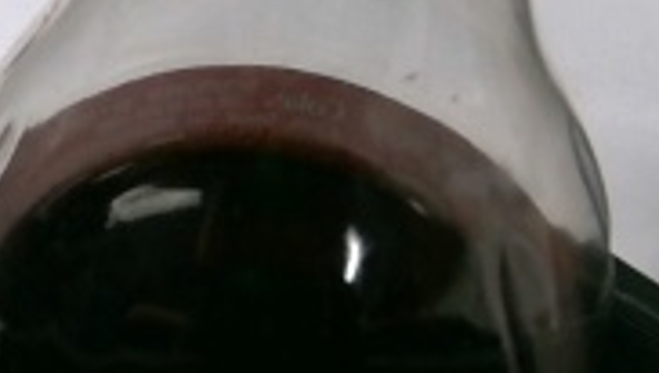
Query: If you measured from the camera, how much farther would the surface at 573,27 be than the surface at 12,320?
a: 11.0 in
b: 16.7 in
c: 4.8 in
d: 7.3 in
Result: a
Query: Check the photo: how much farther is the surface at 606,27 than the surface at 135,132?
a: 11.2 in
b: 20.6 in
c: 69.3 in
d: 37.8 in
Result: a
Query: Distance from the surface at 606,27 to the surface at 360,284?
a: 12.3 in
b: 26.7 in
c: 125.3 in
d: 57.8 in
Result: a
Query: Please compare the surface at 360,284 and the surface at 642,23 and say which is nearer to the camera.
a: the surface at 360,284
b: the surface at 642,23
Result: a
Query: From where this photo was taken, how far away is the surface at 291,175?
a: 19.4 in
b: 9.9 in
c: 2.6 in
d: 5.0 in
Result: c
